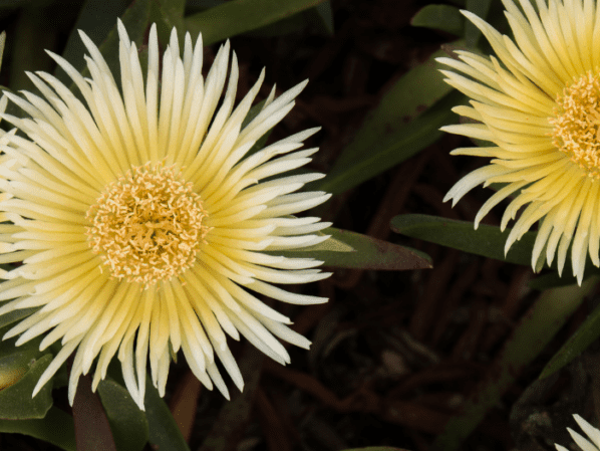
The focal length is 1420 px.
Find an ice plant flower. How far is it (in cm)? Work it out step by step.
Location: (154, 215)
Opposite edges: (151, 30), (164, 388)
Span in the image = sqrt((164 - 151)**2 + (388 - 30)**2) = 358 px
Physical span ~ 8.1 cm
Distance = focal length * physical span / span in the image = 1420 * 8.1 / 358 = 32.1 cm
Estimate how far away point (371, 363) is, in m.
0.425
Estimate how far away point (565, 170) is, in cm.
33.2
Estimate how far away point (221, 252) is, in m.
0.324
